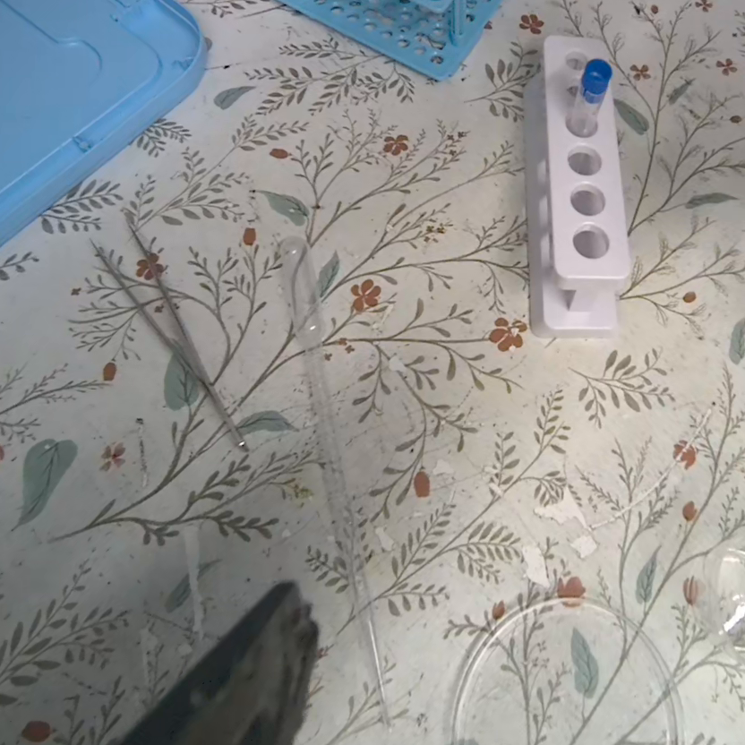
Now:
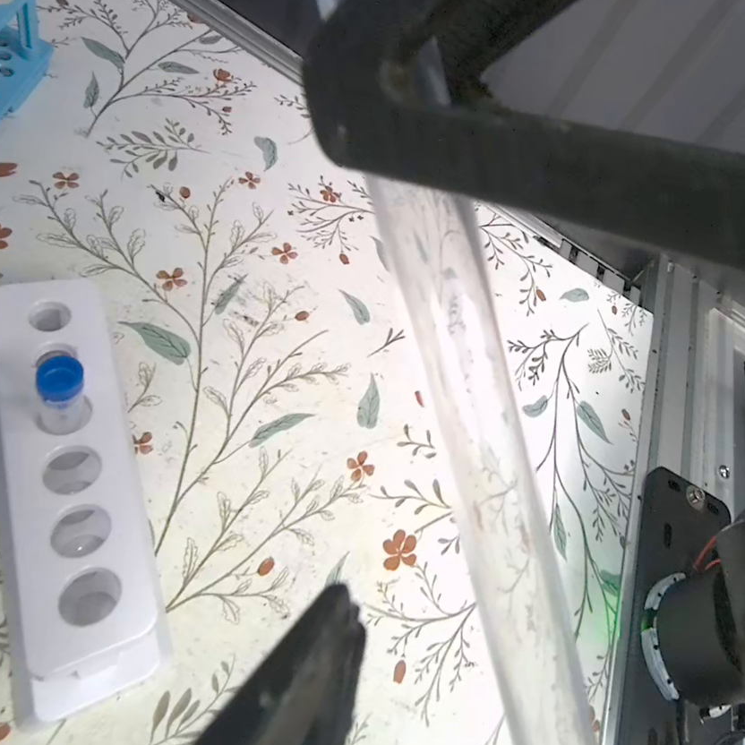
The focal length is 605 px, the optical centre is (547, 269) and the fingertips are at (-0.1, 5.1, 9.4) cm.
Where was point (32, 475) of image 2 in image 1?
[563, 157]
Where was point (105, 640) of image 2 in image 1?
[598, 271]
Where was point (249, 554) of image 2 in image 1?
[678, 284]
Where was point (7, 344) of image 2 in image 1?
[552, 72]
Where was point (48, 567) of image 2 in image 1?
[569, 215]
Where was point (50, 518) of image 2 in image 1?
[571, 186]
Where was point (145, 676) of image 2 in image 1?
[606, 328]
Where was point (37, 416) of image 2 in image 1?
[567, 120]
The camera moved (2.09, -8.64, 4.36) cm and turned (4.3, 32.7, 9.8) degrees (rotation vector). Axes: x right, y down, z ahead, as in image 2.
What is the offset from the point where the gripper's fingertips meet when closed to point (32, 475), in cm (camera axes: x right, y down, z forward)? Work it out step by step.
In image 1: (563, 157)
Lens distortion: small, but non-square pixels can throw off triangulation
Depth by eye ≈ 21.7 cm
Right of the camera ≈ -18.6 cm
Down from the camera ≈ 6.9 cm
From the fingertips = (right, down, depth) - fingertips = (-18.6, 6.9, 21.7) - (-0.1, 5.1, 9.4) = (-18.5, 1.8, 12.3) cm
Between the fingers? no
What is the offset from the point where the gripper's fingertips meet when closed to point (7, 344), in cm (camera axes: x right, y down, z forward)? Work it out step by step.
In image 1: (552, 72)
Lens distortion: small, but non-square pixels can throw off triangulation
Depth by eye ≈ 23.3 cm
Right of the camera ≈ -20.9 cm
Down from the camera ≈ 2.7 cm
From the fingertips = (right, down, depth) - fingertips = (-20.9, 2.7, 23.3) - (-0.1, 5.1, 9.4) = (-20.8, -2.4, 13.9) cm
Between the fingers? no
